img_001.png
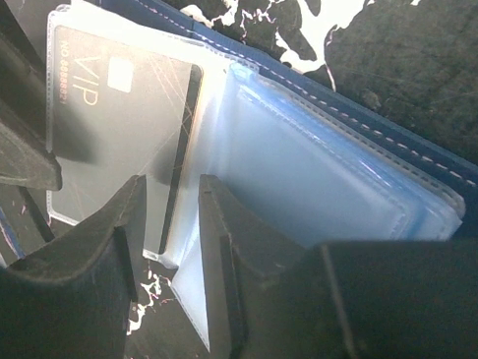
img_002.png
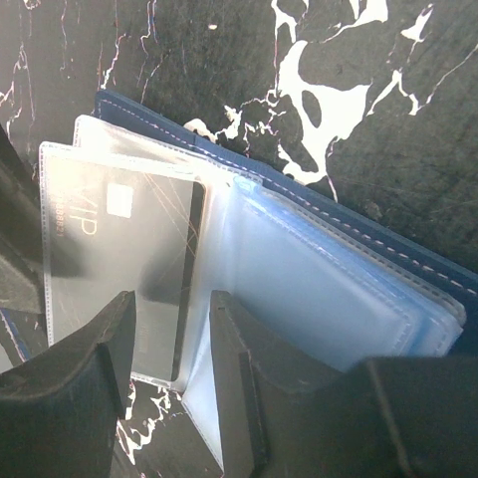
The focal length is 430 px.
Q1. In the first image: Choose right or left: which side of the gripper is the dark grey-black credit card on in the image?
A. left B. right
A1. A

